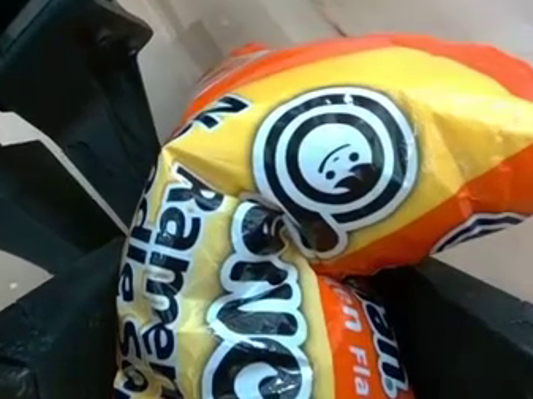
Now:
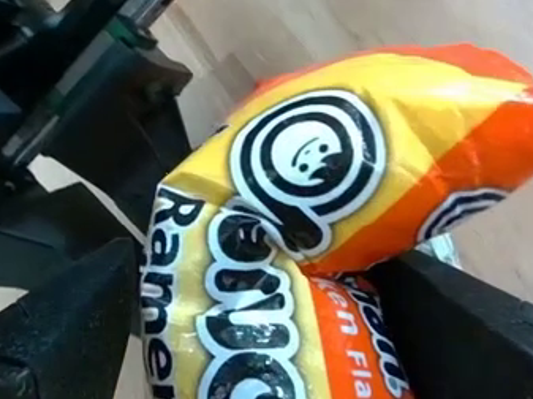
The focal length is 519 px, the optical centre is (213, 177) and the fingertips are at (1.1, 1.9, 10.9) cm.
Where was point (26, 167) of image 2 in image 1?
out of view
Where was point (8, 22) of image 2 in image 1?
out of view
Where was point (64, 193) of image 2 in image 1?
[18, 148]
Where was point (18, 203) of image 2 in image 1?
out of view
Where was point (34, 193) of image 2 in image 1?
out of view
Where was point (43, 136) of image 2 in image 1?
out of view
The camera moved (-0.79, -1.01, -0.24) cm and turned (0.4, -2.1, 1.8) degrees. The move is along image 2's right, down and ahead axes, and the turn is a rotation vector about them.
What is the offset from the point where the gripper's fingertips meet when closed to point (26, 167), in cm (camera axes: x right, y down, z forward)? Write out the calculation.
Match in image 1: out of view, so can't triangulate
Depth: about 13.7 cm
Right of the camera = (x - centre x) * depth / focal length = (26 - 213) * 13.7 / 519 = -4.9 cm
Down from the camera = (y - centre y) * depth / focal length = (167 - 177) * 13.7 / 519 = -0.3 cm
From the fingertips = (right, down, depth) - fingertips = (-4.9, -0.3, 13.7) - (1.1, 1.9, 10.9) = (-6.0, -2.2, 2.8) cm
Would closing now pinch that exact spot? no
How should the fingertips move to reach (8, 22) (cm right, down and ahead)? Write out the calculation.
Match in image 1: out of view, so can't triangulate
Depth: about 11.6 cm
Right of the camera = (x - centre x) * depth / focal length = (8 - 213) * 11.6 / 519 = -4.6 cm
Down from the camera = (y - centre y) * depth / focal length = (22 - 177) * 11.6 / 519 = -3.5 cm
From the fingertips = (right, down, depth) - fingertips = (-4.6, -3.5, 11.6) - (1.1, 1.9, 10.9) = (-5.7, -5.4, 0.7) cm
Would closing now pinch that exact spot? no
